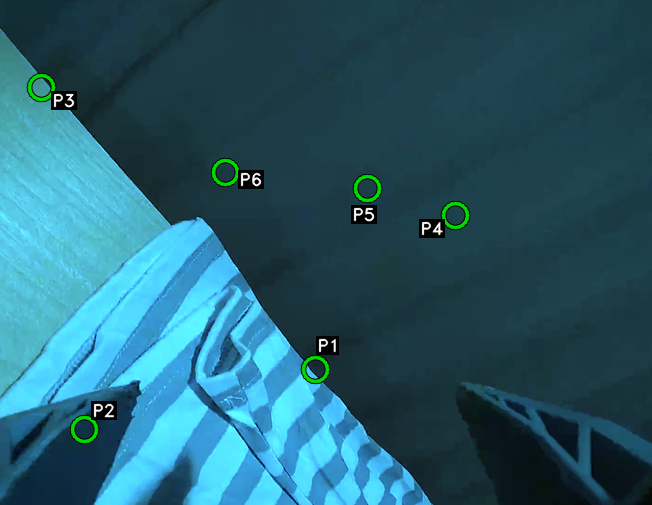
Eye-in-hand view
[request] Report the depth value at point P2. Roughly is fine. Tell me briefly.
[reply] Somewhere near 86 mm.
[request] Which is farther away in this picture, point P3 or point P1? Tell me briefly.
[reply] That's point P1.
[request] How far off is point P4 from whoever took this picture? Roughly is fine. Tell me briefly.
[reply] Close to 797 mm.
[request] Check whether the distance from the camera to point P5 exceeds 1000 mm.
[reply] no
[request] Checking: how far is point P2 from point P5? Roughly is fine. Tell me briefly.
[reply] About 732 mm apart.
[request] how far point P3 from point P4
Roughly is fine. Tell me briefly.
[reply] That's roughly 690 mm.
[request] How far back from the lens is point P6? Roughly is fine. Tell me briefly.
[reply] I'd say 805 mm.
